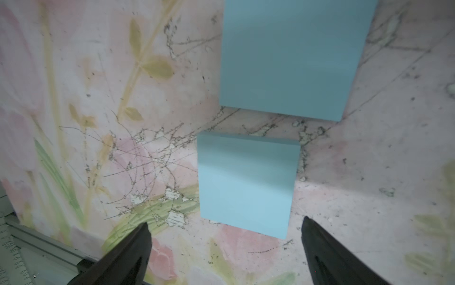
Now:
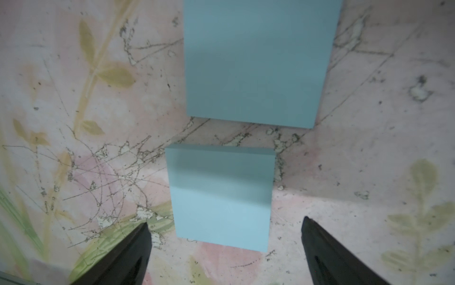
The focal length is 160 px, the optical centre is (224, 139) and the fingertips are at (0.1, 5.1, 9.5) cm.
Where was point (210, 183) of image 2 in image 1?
[235, 170]
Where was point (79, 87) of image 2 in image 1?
[125, 78]
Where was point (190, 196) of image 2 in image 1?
[216, 181]
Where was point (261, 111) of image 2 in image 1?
[289, 103]
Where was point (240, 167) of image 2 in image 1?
[265, 155]
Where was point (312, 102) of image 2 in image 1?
[340, 96]
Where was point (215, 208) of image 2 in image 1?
[238, 193]
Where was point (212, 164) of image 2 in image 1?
[238, 151]
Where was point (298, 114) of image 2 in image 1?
[325, 108]
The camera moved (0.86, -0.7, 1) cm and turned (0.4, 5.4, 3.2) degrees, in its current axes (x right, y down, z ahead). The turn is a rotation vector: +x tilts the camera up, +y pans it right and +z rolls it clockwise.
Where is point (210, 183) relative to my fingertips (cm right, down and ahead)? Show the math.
In image 1: (235, 170)
Lens distortion: small
With the camera's turn undone = (235, 170) rotated by (-0.4, -5.4, -3.2) degrees = (222, 171)
Parallax in x = 222 - 210 = 12 px
Pixels from centre = 222 - 224 = -2 px
Depth = (focal length * move right - pixels from centre * move ahead) / parallax = (160 * 0.86 - (-2) * 1) / 12 = (137.6 - (-2)) / 12 = 139.6 / 12 = 11.6 cm
Right of the camera: about -1.1 cm
Down from the camera: about 3.0 cm
Offset = (right, down, depth) - fingertips = (-1.1, 3.0, 11.6) - (0.1, 5.1, 9.5) = (-1.2, -2.1, 2.1) cm
Between the fingers? no
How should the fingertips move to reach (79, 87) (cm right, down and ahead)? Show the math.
In image 1: (125, 78)
Lens distortion: small
With the camera's turn undone = (125, 78) rotated by (-0.4, -5.4, -3.2) degrees = (100, 82)
Parallax in x = 100 - 79 = 21 px
Pixels from centre = 100 - 224 = -124 px
Depth = (focal length * move right - pixels from centre * move ahead) / parallax = (160 * 0.86 - (-124) * 1) / 21 = (137.6 - (-124)) / 21 = 261.6 / 21 = 12.5 cm
Right of the camera: about -11.5 cm
Down from the camera: about -3.8 cm
Offset = (right, down, depth) - fingertips = (-11.5, -3.8, 12.5) - (0.1, 5.1, 9.5) = (-11.6, -8.9, 3.0) cm
Between the fingers? no
